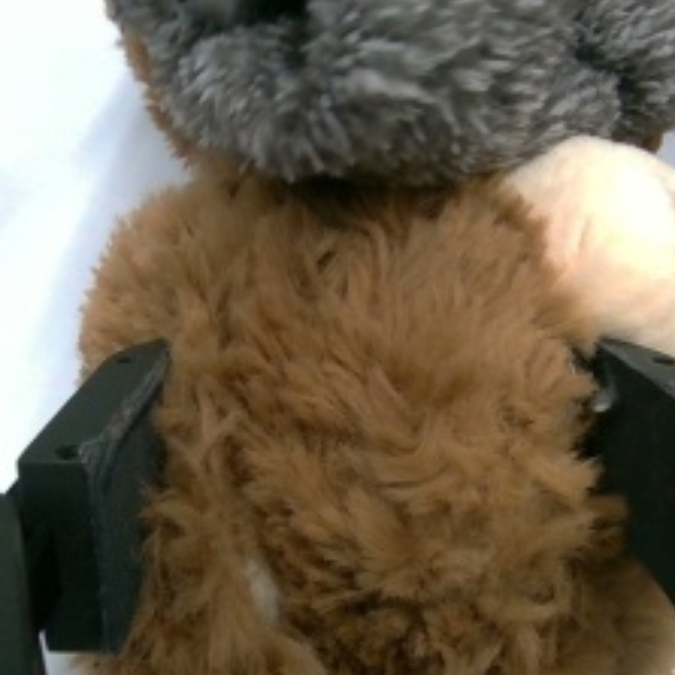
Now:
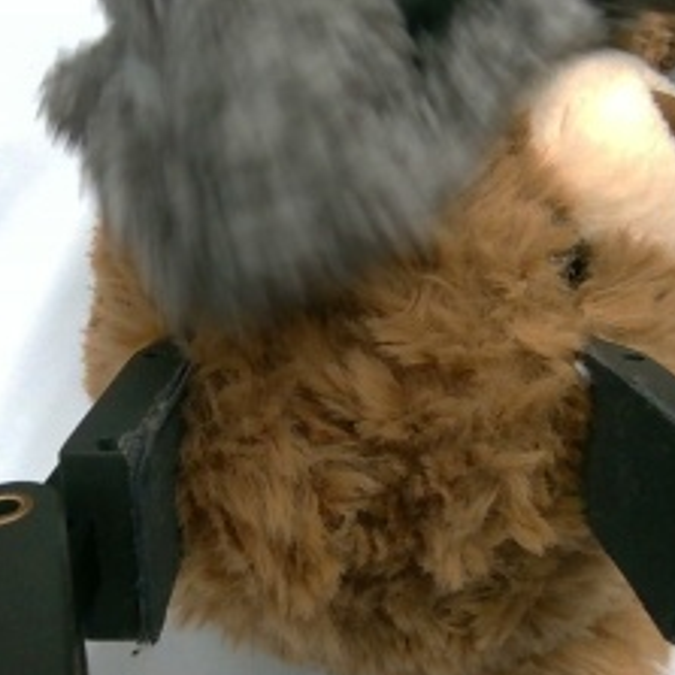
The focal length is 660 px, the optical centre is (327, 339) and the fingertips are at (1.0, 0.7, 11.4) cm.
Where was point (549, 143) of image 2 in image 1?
[567, 260]
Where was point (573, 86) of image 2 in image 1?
[593, 194]
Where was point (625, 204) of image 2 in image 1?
[643, 329]
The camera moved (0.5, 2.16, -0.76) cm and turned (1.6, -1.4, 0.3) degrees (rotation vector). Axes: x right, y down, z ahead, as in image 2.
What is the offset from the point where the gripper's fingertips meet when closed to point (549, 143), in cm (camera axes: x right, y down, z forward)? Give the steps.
In image 1: (567, 260)
Lens distortion: small
With the camera's turn undone = (567, 260) rotated by (-1.6, 1.4, -0.3) degrees = (584, 277)
Disparity in y = 277 - 143 = 134 px
Pixels from centre = 277 - 339 = -62 px
Depth = (focal length · move down - pixels from centre · move ahead) / disparity = (660 · 2.16 - (-62) · (-0.76)) / 134 = (1425.6 - 47.12) / 134 = 1378.48 / 134 = 10.3 cm
Right of the camera = (x - centre x) · depth / focal length = (549 - 327) · 10.3 / 660 = 3.5 cm
Down from the camera = (y - centre y) · depth / focal length = (143 - 339) · 10.3 / 660 = -3.1 cm
Offset = (right, down, depth) - fingertips = (3.5, -3.1, 10.3) - (1.0, 0.7, 11.4) = (2.5, -3.8, -1.1) cm
Would the fingertips close on that exact spot? no
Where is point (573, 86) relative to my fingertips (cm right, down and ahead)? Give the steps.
In image 1: (593, 194)
Lens distortion: small
With the camera's turn undone = (593, 194) rotated by (-1.6, 1.4, -0.3) degrees = (610, 210)
Disparity in y = 210 - 86 = 124 px
Pixels from centre = 210 - 339 = -129 px
Depth = (focal length · move down - pixels from centre · move ahead) / disparity = (660 · 2.16 - (-129) · (-0.76)) / 124 = (1425.6 - 98.04) / 124 = 1327.56 / 124 = 10.7 cm
Right of the camera = (x - centre x) · depth / focal length = (573 - 327) · 10.7 / 660 = 4.0 cm
Down from the camera = (y - centre y) · depth / focal length = (86 - 339) · 10.7 / 660 = -4.1 cm
Offset = (right, down, depth) - fingertips = (4.0, -4.1, 10.7) - (1.0, 0.7, 11.4) = (3.0, -4.8, -0.7) cm
Would the fingertips close on that exact spot? no
